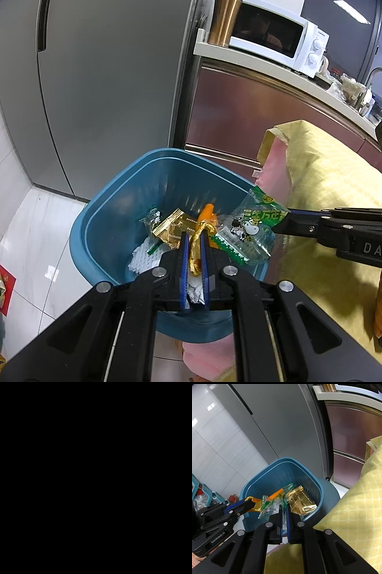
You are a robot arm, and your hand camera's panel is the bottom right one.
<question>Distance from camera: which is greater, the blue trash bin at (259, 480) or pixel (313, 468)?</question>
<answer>pixel (313, 468)</answer>
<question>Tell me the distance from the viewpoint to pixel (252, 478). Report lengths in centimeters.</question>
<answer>25.9</answer>
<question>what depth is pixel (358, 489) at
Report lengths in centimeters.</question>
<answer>8.6</answer>
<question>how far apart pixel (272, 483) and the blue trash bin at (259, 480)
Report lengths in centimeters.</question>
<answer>5.1</answer>
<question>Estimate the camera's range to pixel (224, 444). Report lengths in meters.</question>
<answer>0.829</answer>
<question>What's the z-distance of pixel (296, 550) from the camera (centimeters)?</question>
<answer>7.5</answer>
